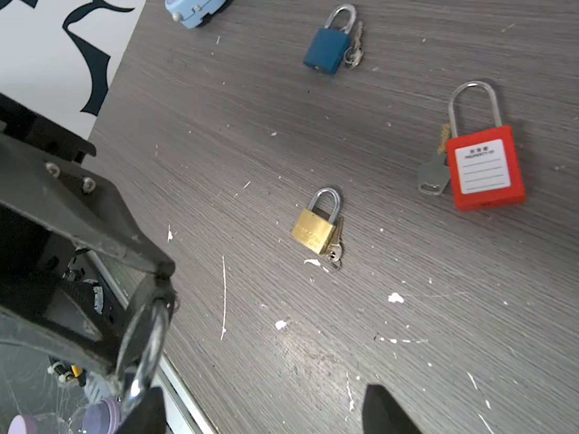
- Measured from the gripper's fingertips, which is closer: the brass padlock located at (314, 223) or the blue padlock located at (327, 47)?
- the brass padlock
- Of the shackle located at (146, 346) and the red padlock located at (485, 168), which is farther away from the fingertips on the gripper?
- the red padlock
